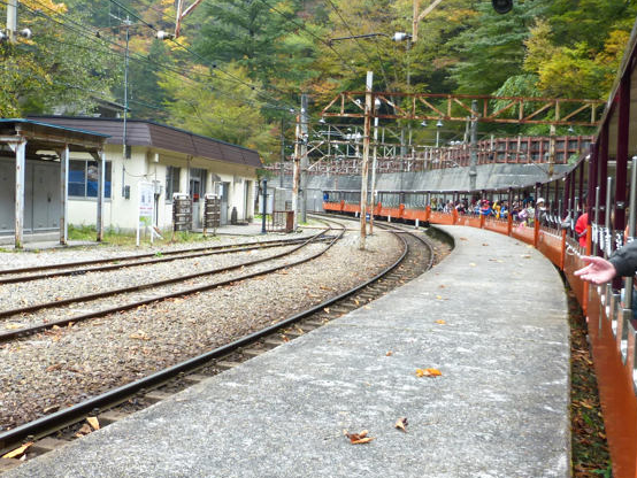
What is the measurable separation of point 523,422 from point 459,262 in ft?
42.6

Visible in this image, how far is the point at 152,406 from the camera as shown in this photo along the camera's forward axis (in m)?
6.01

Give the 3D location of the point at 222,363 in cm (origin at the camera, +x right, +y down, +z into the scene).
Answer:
(-94, 123, 792)

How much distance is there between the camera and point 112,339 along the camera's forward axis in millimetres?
9067

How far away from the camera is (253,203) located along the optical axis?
46.7 m

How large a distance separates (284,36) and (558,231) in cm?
4574

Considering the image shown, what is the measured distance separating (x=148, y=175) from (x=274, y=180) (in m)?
33.4

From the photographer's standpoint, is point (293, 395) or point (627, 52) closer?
point (627, 52)

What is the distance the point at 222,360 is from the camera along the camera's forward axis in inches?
318

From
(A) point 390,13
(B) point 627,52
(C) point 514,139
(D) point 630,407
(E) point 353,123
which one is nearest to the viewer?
(D) point 630,407

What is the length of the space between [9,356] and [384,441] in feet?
14.6

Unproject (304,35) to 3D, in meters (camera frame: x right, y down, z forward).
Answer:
(-0.99, -14.77, 58.71)

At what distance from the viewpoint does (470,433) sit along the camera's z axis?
210 inches

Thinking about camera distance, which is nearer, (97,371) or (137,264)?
(97,371)

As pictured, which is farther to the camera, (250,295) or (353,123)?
(353,123)

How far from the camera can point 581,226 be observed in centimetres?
1098

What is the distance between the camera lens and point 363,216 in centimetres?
2507

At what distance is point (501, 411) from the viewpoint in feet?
19.3

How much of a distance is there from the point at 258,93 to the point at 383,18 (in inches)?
400

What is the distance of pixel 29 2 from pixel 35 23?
7.39 metres

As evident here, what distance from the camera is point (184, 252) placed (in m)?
21.4

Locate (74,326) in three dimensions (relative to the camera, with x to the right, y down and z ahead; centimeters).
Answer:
(-291, 106, 974)

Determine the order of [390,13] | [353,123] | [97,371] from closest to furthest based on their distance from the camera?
[97,371]
[390,13]
[353,123]
